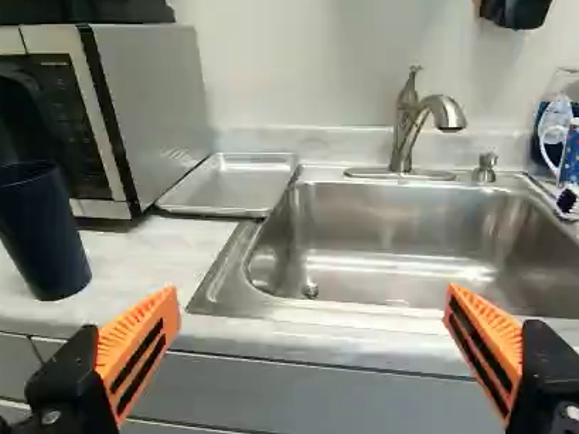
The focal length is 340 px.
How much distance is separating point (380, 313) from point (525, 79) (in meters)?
0.658

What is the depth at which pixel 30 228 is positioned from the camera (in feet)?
1.226

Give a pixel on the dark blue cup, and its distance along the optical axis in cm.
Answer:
(34, 231), 37.6 cm

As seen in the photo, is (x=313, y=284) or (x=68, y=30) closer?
(x=68, y=30)

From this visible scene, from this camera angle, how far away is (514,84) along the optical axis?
2.290 ft

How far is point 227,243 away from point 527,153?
70.0 centimetres

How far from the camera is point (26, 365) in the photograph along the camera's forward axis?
1.421ft

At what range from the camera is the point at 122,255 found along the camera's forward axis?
499mm

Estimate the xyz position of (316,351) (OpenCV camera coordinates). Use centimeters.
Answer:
(2.9, 14.4, 35.5)

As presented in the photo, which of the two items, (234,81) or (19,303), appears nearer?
(19,303)

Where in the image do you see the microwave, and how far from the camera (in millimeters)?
[153, 106], 560 millimeters

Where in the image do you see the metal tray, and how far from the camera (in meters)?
(228,187), 0.665 meters

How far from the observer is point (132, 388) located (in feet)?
0.451

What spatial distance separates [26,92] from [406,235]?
69.6 cm

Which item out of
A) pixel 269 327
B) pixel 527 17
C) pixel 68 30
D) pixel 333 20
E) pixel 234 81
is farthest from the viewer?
pixel 234 81

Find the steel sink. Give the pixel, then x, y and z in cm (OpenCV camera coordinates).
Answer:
(408, 245), at (26.3, 6.2, 72.2)

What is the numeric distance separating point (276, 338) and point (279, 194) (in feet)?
1.055

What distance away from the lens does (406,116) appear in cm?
65.6

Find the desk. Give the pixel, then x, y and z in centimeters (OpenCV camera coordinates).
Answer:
[133, 267], at (-21.4, 7.0, 47.3)

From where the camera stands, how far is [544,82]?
68.2 centimetres

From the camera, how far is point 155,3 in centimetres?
58.6

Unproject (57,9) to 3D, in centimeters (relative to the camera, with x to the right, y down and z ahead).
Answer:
(-30.9, -27.7, 45.6)
